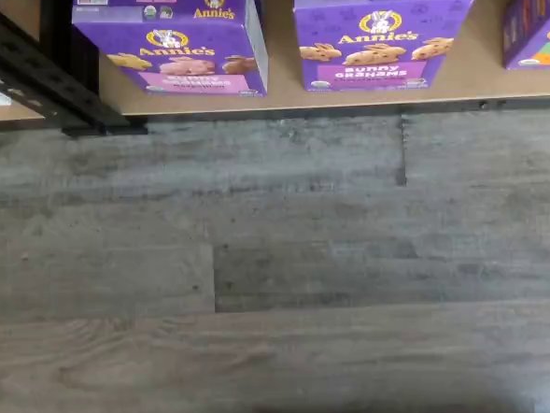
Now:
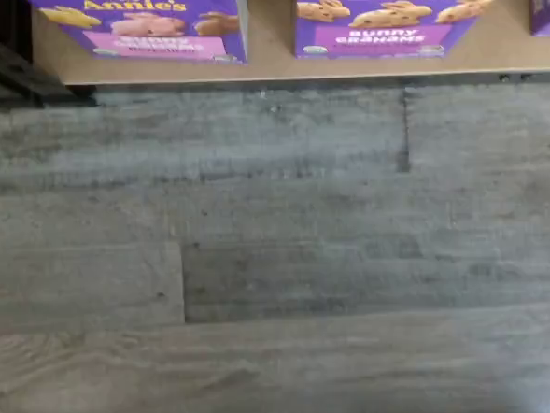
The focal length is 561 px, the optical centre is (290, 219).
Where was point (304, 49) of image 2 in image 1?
[312, 83]
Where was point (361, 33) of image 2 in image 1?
[354, 69]
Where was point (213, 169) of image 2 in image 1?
[240, 184]
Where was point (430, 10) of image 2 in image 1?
[404, 50]
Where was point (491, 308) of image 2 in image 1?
[479, 303]
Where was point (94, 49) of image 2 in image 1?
[147, 86]
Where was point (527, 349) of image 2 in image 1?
[511, 339]
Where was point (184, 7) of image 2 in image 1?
[213, 52]
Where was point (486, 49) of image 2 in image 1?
[464, 81]
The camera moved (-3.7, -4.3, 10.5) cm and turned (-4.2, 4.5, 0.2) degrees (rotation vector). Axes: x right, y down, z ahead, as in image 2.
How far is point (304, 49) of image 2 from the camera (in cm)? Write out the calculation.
In image 1: (312, 83)
Lens distortion: small
Without the rotation = (312, 83) rotated by (4.2, -4.5, -0.2) degrees = (267, 39)
Parallax in x = 267 - 304 = -37 px
Pixels from centre = 267 - 290 = -23 px
Depth = (focal length · move right - pixels from centre · move ahead) / parallax = (561 · (-3.7) - (-23) · 10.5) / (-37) = (-2075.7 - (-241.5)) / (-37) = -1834.2 / (-37) = 49.6 cm
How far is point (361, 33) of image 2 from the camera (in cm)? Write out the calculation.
In image 1: (354, 69)
Lens distortion: small
Without the rotation = (354, 69) rotated by (4.2, -4.5, -0.2) degrees = (310, 25)
Parallax in x = 310 - 361 = -51 px
Pixels from centre = 310 - 290 = 20 px
Depth = (focal length · move right - pixels from centre · move ahead) / parallax = (561 · (-3.7) - 20 · 10.5) / (-51) = (-2075.7 - 210) / (-51) = -2285.7 / (-51) = 44.8 cm
